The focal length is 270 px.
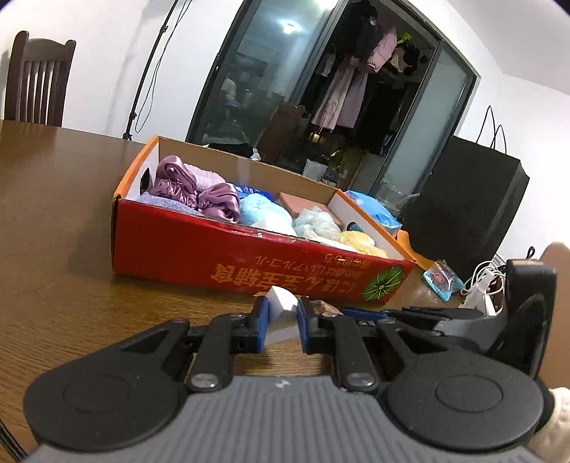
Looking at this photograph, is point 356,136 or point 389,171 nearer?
point 389,171

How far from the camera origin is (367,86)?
2795 mm

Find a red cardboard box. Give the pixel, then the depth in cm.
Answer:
(221, 249), 20.2 cm

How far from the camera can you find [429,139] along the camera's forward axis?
7.330 feet

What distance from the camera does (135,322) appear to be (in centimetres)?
16.5

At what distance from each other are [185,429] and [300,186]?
1.409ft

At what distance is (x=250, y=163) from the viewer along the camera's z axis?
1.318ft

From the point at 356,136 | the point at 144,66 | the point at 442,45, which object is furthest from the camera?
the point at 356,136

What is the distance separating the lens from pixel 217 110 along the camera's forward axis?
67.84 inches

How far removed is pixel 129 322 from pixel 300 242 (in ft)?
0.492

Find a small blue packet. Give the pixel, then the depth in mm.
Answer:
[443, 281], 452 mm

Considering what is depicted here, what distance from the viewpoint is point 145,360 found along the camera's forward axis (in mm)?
63

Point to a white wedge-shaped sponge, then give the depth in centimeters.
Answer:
[281, 302], 13.4 centimeters

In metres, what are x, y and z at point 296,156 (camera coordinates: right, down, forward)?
(0.170, -1.130, 3.518)

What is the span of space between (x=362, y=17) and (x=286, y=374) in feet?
9.727

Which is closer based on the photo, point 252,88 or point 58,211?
point 58,211

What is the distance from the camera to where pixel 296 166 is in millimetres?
3613

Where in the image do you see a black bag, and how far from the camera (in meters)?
(463, 213), 0.518 meters

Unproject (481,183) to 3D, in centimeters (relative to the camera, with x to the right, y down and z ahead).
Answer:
(45.2, -12.9, 47.9)

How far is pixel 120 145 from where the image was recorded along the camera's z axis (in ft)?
1.415

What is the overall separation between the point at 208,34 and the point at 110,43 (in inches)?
24.91
